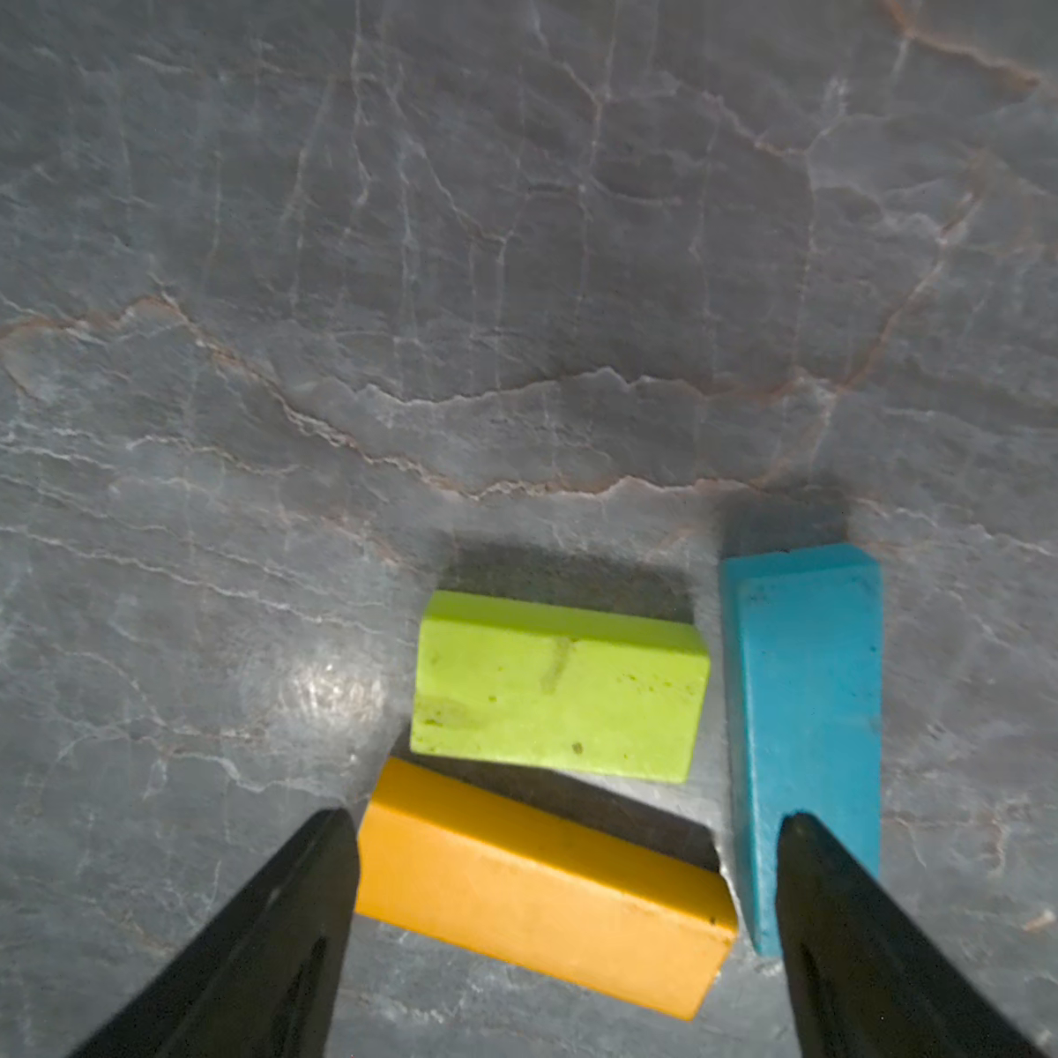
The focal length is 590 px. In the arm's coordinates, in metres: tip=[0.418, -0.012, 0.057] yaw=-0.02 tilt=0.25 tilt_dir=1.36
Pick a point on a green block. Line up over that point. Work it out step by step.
Green block: pixel (543, 685)
Going straight down, the gripper lands at: (551, 730)
Offset right in the image ≈ -0.002 m
Offset up in the image ≈ 0.011 m
Image right, in the arm's axes = (cos(yaw), sin(yaw)) = (cos(-0.02), sin(-0.02)) = (1.000, -0.020)
Image up, in the arm's axes = (-sin(yaw), cos(yaw)) = (0.020, 1.000)
Move = offset right × image right + offset up × image up = -0.002 × (1.000, -0.020) + 0.011 × (0.020, 1.000) = (-0.002, 0.011) m
Goal = tip + move = (0.418, -0.012) + (-0.002, 0.011) = (0.416, -0.001) m
Distance to move = √((-0.002)² + 0.011²) = 0.011 m
Lined up already (within 0.02 m)? 0.011 < 0.02, so yes
